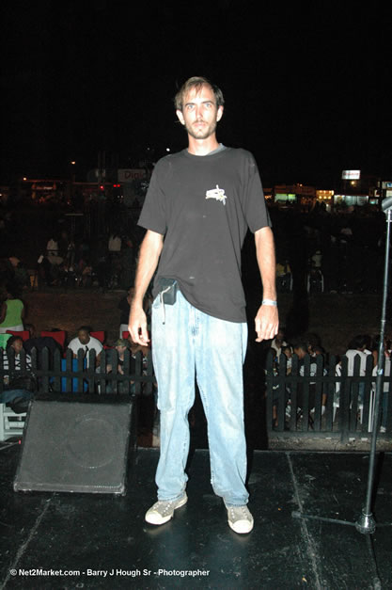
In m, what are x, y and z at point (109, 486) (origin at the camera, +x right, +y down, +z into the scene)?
(-0.47, 1.04, 2.80)

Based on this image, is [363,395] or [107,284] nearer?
[363,395]

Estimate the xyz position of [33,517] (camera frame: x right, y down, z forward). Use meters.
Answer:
(-0.82, 1.12, 2.63)

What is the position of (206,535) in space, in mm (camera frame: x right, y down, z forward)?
(50, 1158, 2498)

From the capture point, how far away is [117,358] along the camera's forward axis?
16.6 ft

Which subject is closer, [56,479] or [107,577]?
[107,577]

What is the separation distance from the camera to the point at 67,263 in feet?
51.2

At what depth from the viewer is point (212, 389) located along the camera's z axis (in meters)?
2.58

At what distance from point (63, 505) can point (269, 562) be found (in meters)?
1.11

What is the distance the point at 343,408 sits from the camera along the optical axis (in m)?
5.41

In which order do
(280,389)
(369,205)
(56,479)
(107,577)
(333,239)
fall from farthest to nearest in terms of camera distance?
(369,205) → (333,239) → (280,389) → (56,479) → (107,577)

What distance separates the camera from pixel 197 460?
11.0ft

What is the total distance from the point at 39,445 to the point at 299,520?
57.1 inches

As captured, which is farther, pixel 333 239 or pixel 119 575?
pixel 333 239

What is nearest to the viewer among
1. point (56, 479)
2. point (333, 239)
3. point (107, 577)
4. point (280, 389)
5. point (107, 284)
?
point (107, 577)

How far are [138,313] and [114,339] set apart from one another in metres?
7.77

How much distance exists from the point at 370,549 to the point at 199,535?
2.59 ft

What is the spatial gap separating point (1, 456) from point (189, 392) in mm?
1501

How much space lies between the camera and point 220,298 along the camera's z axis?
253 centimetres

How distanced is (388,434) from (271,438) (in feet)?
3.97

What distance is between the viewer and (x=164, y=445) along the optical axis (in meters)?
2.67

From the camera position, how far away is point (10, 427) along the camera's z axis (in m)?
5.47

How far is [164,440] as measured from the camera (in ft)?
8.75
